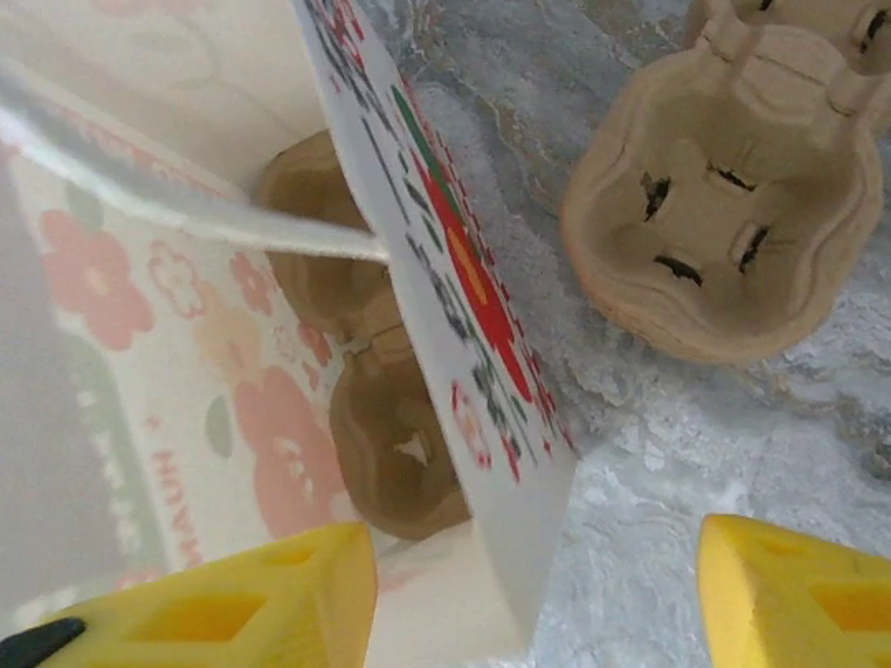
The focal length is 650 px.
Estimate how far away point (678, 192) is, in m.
0.278
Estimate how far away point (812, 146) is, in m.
0.243
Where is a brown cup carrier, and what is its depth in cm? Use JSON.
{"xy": [397, 468], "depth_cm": 34.2}
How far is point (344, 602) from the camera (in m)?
0.080
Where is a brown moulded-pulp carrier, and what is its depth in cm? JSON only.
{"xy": [723, 200], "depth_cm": 27.7}
